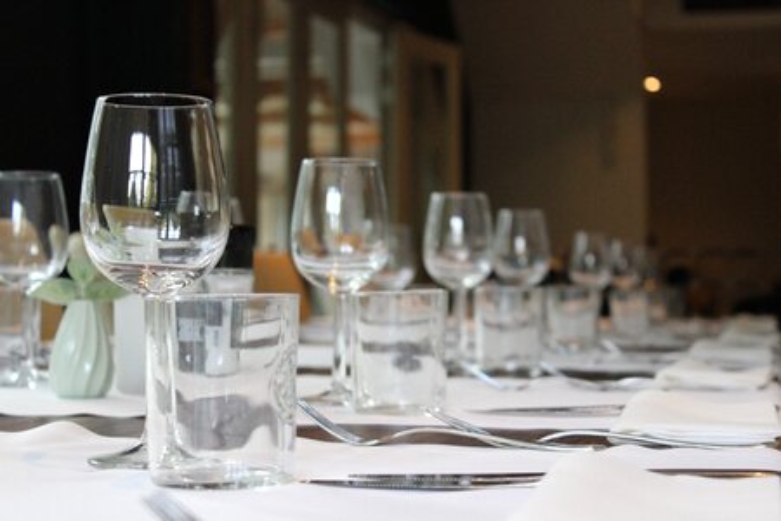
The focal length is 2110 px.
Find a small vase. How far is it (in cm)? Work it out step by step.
Position in the image: (82, 351)
Edges: (77, 396), (87, 301)
Span in pixels = √((87 - 77)² + (396 - 301)²) = 96 px
Actual span ≈ 7.2 cm
Distance = focal length · actual span / span in pixels = 2110 · 7.2 / 96 = 158.2 cm
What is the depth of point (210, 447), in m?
1.170
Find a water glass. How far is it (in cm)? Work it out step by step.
Position in the image: (224, 391)
Edges: (209, 487), (240, 296)
Span in pixels = √((240 - 209)² + (487 - 296)²) = 193 px
Actual span ≈ 10.8 cm
Distance = focal length · actual span / span in pixels = 2110 · 10.8 / 193 = 118.1 cm
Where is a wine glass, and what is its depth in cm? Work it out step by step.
Position in the image: (153, 205)
Edges: (139, 466), (157, 94)
Span in pixels = √((157 - 139)² + (466 - 94)²) = 372 px
Actual span ≈ 21.3 cm
Distance = focal length · actual span / span in pixels = 2110 · 21.3 / 372 = 120.8 cm
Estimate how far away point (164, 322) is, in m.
1.188
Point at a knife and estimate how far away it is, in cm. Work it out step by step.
Position in the image: (554, 410)
Edges: (471, 410), (622, 408)
Span in pixels = √((622 - 471)² + (410 - 408)²) = 151 px
Actual span ≈ 10.6 cm
Distance = focal length · actual span / span in pixels = 2110 · 10.6 / 151 = 148.1 cm
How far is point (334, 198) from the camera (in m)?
1.637
